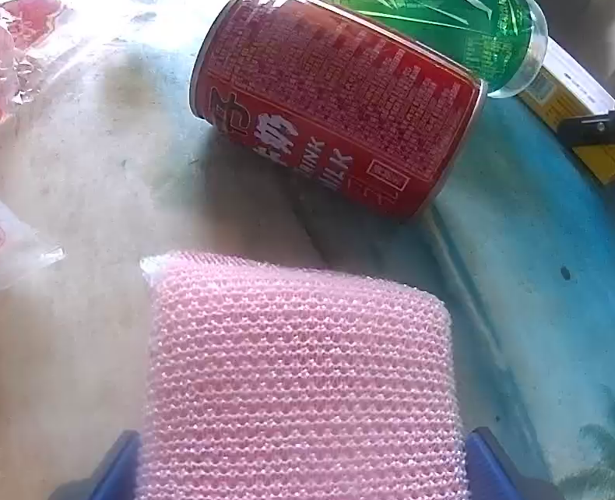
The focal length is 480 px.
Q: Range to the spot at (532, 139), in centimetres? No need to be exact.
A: The spot at (532, 139) sits about 27 cm away.
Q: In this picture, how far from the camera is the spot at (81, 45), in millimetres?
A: About 203 mm from the camera.
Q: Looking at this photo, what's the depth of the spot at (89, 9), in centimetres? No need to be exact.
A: I'd estimate 22 cm.
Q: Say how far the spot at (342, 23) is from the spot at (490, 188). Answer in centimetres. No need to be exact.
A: Roughly 12 cm in a straight line.
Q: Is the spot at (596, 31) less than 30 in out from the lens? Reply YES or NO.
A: NO
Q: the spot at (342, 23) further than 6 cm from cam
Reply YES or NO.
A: YES
